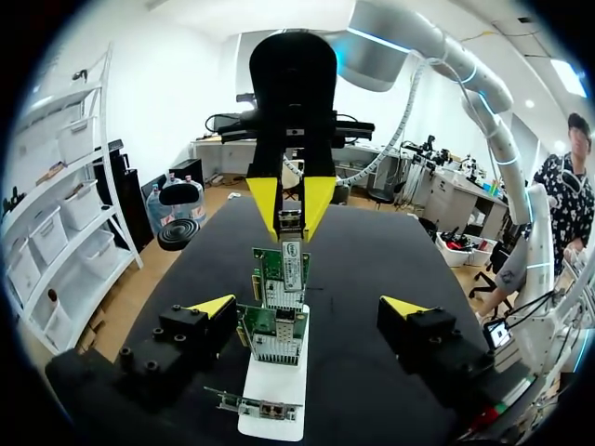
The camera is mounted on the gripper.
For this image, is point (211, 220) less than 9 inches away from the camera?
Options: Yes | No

No

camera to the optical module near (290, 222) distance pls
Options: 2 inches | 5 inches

5 inches

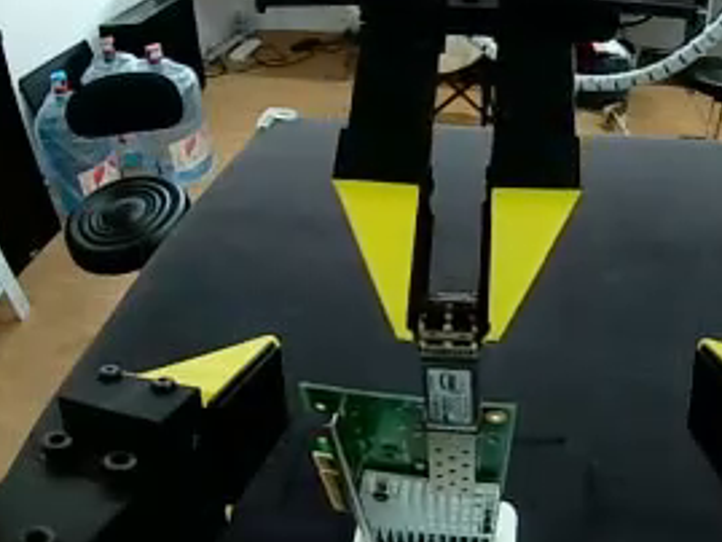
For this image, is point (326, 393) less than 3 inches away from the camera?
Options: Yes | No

No

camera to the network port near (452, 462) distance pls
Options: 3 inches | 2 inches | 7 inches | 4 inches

7 inches

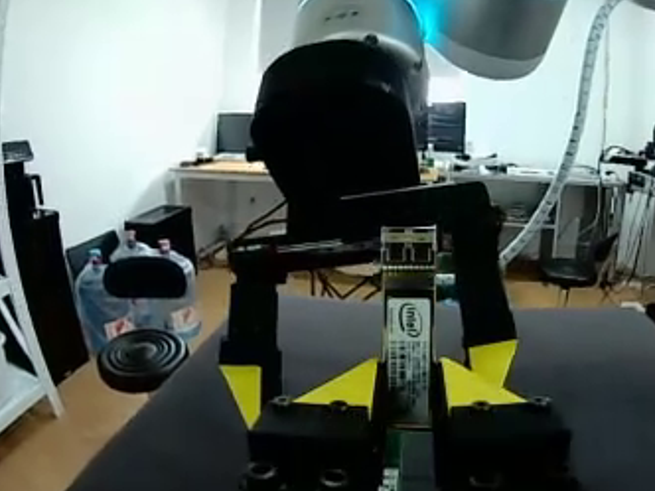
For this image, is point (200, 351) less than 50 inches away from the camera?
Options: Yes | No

Yes

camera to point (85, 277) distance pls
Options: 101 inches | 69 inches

69 inches

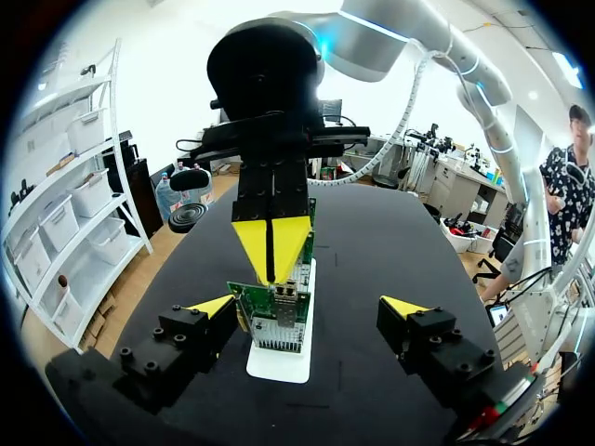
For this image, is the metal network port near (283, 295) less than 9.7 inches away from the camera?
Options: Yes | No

Yes

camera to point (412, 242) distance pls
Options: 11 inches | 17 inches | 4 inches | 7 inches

17 inches

